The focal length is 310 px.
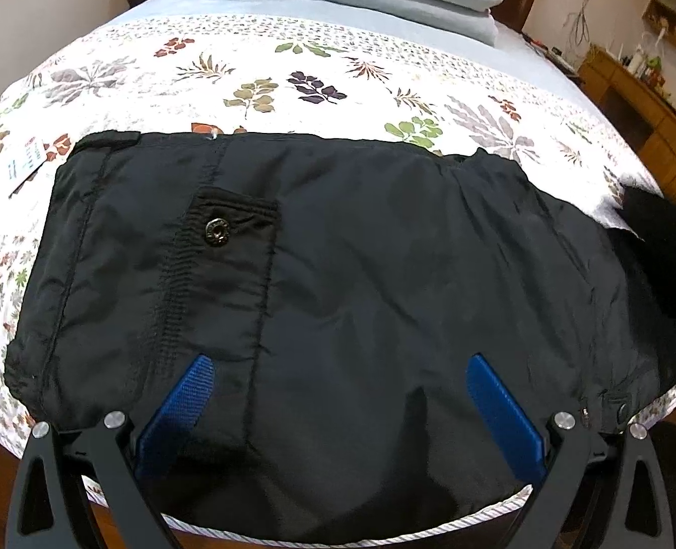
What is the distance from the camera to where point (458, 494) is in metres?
0.12

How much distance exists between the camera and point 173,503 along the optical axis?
0.285ft

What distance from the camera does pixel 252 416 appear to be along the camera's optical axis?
114 millimetres

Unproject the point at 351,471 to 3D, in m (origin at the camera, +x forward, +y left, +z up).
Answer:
(0.112, -0.006, -0.084)

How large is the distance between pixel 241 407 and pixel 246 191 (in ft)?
0.33

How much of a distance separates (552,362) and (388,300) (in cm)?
12.2

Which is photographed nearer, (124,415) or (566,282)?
(124,415)

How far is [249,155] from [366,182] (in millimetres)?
67

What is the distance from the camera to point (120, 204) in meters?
0.12

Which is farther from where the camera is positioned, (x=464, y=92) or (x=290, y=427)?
(x=464, y=92)

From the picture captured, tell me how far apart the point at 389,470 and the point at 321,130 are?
10.97 inches

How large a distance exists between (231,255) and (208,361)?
52 mm

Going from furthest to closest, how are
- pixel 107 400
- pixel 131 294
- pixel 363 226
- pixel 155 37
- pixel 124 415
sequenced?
pixel 155 37 > pixel 363 226 > pixel 131 294 > pixel 107 400 > pixel 124 415

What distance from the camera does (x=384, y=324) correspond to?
144 mm

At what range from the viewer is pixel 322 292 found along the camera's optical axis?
0.467 ft

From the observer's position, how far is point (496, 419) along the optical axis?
0.08 m

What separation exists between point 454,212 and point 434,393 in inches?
4.27

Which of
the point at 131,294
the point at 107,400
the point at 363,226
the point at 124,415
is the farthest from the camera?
the point at 363,226

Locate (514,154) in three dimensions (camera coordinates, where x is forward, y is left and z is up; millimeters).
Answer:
(359, -248, 167)

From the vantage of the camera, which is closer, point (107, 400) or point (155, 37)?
point (107, 400)

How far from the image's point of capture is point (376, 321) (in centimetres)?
14.4

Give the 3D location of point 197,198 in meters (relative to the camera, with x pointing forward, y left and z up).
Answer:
(0.136, 0.068, 0.037)

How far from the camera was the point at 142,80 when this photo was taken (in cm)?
27.6
